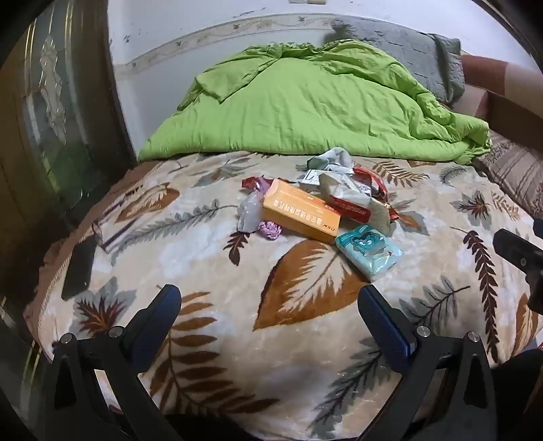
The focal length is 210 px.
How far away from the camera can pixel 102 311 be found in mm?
194

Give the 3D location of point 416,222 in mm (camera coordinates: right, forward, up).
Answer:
(242, 282, 6)

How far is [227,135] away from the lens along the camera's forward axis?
0.553m

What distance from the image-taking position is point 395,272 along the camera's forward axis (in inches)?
8.35

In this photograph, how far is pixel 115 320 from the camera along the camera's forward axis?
186mm

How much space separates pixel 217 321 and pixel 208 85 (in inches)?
28.45

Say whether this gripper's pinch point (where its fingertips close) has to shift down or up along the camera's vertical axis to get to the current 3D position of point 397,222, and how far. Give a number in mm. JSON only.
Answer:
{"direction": "up", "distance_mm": 40}

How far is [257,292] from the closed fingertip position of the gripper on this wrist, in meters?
0.092

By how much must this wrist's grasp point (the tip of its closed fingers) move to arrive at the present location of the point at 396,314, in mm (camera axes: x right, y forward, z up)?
(58, -54, -6)

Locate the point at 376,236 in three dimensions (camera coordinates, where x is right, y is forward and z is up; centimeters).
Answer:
(13.0, 23.3, -1.3)

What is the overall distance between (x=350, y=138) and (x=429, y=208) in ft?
1.021

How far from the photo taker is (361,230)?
0.832 feet

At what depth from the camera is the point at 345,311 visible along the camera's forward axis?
0.184 m

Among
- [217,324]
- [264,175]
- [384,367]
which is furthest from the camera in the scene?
[264,175]

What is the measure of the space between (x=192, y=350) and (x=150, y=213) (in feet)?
0.987

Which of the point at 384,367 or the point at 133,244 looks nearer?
the point at 384,367

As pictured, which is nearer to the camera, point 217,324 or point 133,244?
point 217,324

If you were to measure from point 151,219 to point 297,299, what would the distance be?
0.309m

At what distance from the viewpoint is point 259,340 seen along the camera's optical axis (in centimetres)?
17.2

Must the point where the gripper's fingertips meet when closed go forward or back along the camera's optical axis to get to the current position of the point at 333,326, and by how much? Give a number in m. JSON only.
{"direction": "forward", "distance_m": 0.044}

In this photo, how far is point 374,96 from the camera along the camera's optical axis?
540 mm

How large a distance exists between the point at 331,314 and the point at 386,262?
82 mm

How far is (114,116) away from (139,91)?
19.6 cm

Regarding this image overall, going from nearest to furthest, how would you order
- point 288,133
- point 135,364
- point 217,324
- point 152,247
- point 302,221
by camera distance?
1. point 135,364
2. point 217,324
3. point 302,221
4. point 152,247
5. point 288,133

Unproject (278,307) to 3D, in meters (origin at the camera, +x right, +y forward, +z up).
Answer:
(0.008, 0.197, -0.082)

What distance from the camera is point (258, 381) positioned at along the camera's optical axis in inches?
5.65

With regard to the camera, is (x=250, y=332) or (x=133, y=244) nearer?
(x=250, y=332)
